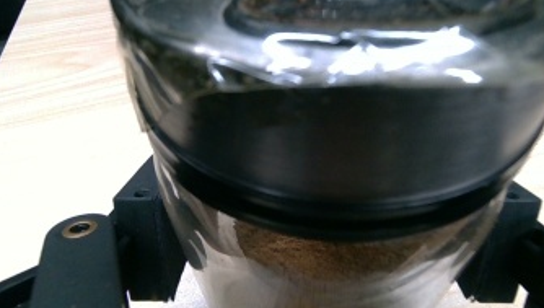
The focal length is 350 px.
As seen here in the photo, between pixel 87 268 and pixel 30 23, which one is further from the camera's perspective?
pixel 30 23

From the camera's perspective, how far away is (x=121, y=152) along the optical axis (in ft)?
0.630

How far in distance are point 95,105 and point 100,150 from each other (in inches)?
1.65

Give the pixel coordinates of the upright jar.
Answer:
(341, 149)

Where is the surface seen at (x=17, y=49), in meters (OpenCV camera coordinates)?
(-0.194, -0.080, 0.269)

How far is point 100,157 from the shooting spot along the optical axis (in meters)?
0.190

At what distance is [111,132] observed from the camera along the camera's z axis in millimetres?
202

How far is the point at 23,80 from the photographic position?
240 mm

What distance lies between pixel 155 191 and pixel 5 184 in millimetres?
149

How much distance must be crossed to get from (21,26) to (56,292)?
323mm

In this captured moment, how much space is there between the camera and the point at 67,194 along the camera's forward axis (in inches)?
6.90

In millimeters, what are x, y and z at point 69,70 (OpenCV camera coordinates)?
(-141, -58, 246)

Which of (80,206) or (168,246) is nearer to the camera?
(168,246)

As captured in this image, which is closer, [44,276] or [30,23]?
[44,276]

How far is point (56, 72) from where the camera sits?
246 mm

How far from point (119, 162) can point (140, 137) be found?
0.019 meters

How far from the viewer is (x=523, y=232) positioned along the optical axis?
0.242 ft

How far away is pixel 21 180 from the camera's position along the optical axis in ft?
0.598
